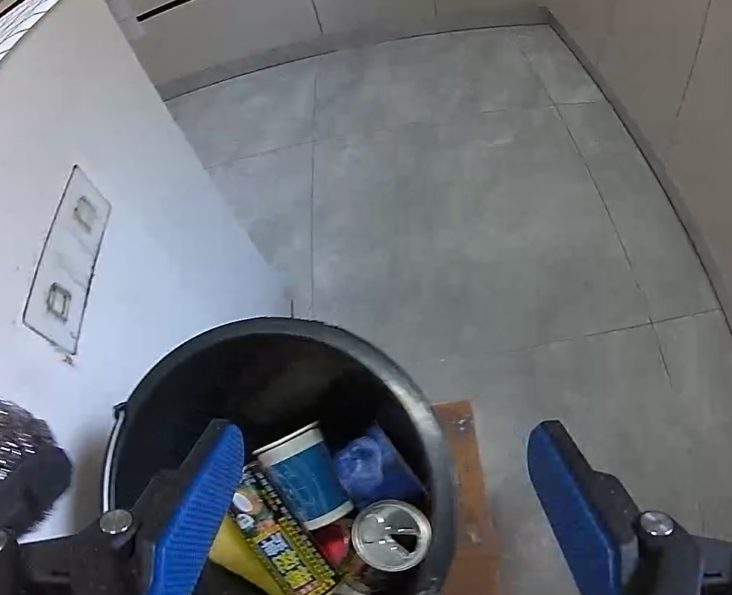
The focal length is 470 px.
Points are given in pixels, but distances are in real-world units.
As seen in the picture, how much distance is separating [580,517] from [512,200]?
115.3 cm

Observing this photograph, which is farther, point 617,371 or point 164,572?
point 617,371

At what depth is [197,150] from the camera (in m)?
1.510

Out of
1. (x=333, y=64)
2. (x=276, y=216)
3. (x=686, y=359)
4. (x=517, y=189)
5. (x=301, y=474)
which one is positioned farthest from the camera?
(x=333, y=64)

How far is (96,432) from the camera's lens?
1.272 feet

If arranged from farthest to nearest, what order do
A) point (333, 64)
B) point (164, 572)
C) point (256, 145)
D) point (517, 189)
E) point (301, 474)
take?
point (333, 64)
point (256, 145)
point (517, 189)
point (301, 474)
point (164, 572)

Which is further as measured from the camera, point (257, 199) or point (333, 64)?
point (333, 64)

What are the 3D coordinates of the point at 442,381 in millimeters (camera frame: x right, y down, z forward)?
(158, 175, 953)

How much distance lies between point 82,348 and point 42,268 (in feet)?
0.290

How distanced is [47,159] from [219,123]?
1.322m

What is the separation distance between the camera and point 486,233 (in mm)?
1106

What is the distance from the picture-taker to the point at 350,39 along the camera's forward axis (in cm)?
159.6

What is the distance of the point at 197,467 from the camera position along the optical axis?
0.300 ft

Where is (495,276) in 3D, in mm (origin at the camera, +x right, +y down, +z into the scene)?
(299, -49, 1047)

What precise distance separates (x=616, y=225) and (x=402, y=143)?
0.644 meters

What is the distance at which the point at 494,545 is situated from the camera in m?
0.412

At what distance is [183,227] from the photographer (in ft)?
2.098

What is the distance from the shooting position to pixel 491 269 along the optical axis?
1.056m

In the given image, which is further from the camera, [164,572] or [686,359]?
[686,359]

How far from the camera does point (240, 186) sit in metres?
1.360

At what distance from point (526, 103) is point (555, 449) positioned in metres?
1.446

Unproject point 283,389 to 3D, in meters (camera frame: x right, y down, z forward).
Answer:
(-0.067, 0.073, 0.366)

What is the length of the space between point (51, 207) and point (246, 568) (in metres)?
0.374
